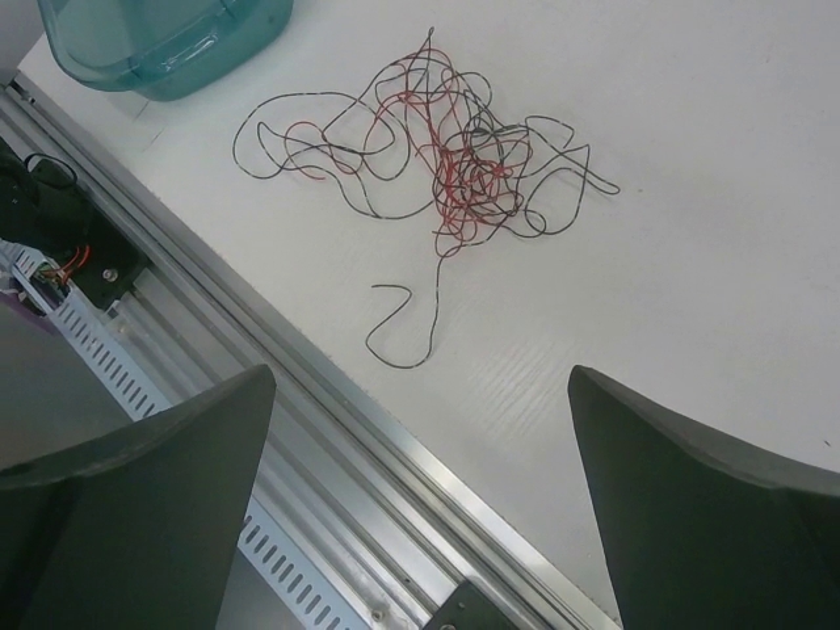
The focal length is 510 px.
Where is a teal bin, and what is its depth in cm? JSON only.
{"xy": [162, 49], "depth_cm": 44.3}
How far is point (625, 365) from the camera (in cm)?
37.0
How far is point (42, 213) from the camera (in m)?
0.459
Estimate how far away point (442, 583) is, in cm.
37.5
